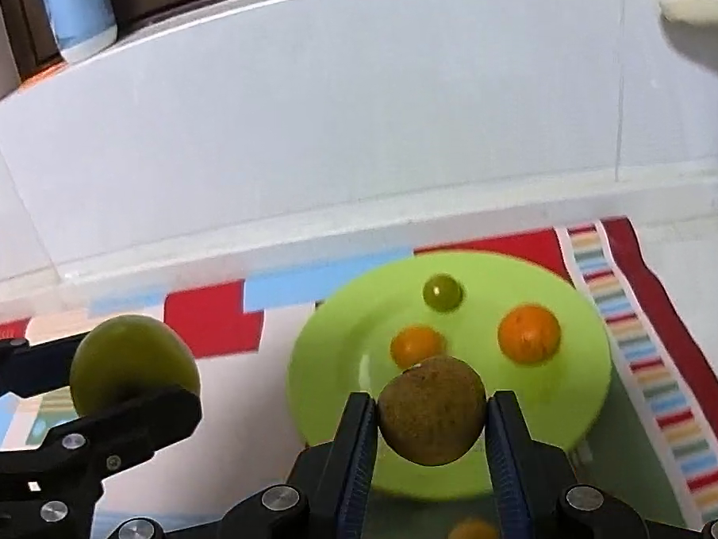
Of the two objects, the smaller orange at pixel (527, 331) and the small tan fruit at pixel (434, 406), the one with the shorter real length is the small tan fruit.
the small tan fruit at pixel (434, 406) is the destination; in depth from the camera, the soap bottle goes closer
Pushing the smaller orange at pixel (527, 331) to the small tan fruit at pixel (434, 406) moves it, in depth from the camera, closer
To sit at the horizontal centre of the frame, the soap bottle should move right.
For the small tan fruit at pixel (434, 406) versus the soap bottle in the camera frame, the vertical direction is down.
